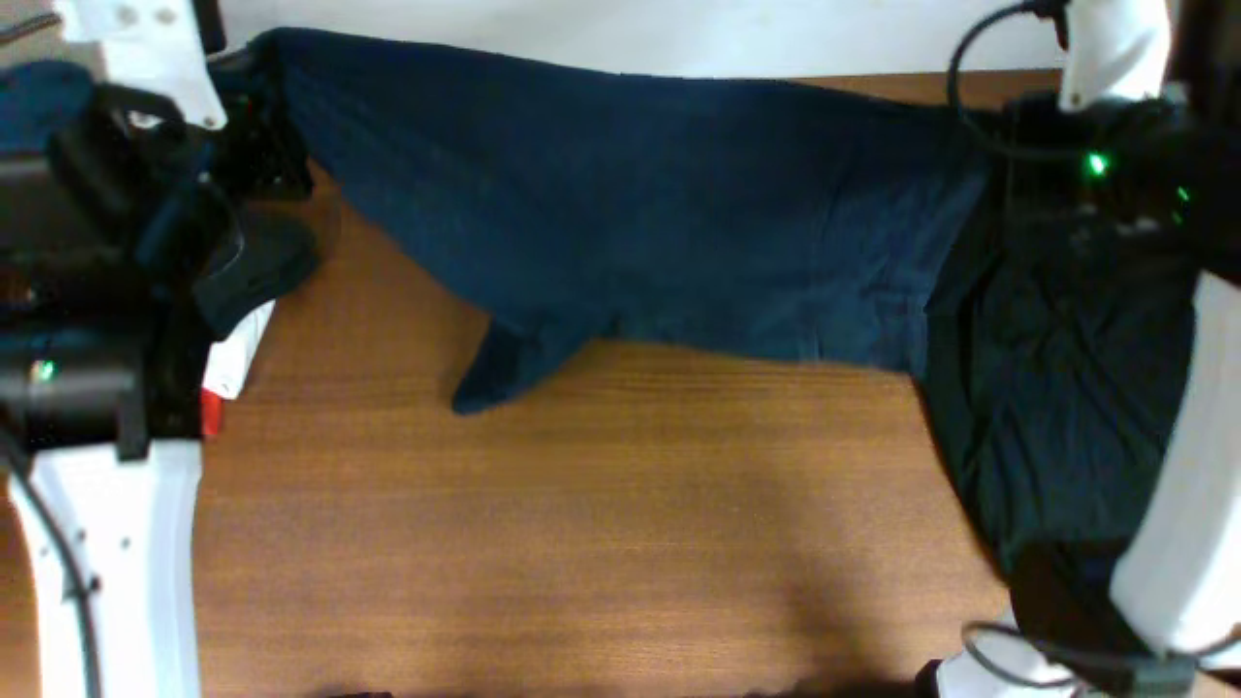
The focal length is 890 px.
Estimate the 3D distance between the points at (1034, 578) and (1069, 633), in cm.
4.2
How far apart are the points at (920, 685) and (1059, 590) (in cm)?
30.3
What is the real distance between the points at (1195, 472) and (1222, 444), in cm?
2.2
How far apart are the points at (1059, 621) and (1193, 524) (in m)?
0.104
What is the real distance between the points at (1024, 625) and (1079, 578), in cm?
6.4
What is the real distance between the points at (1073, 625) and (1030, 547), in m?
0.054
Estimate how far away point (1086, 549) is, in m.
0.485
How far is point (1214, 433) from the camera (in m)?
0.378
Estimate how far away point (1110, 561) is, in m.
0.478
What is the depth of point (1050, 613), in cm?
48.2
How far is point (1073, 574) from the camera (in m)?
0.465
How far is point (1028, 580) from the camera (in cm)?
50.6
